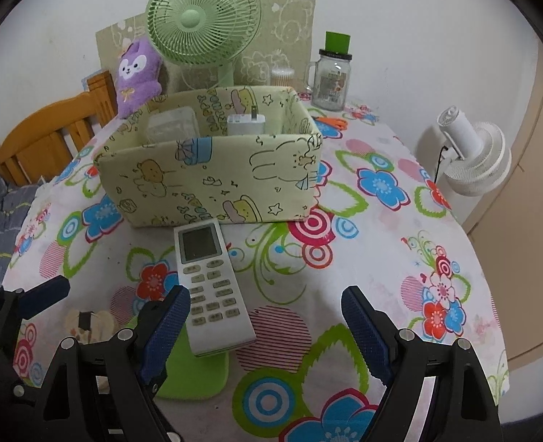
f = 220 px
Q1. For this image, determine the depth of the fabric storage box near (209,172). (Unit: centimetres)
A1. about 16.5 centimetres

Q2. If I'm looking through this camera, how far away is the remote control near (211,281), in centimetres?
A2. about 15.7 centimetres

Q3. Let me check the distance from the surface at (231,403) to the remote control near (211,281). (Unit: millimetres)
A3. about 95 millimetres

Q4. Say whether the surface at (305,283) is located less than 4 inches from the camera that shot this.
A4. no

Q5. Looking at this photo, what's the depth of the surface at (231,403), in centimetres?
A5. about 11.8 centimetres

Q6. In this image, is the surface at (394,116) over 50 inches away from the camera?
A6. no

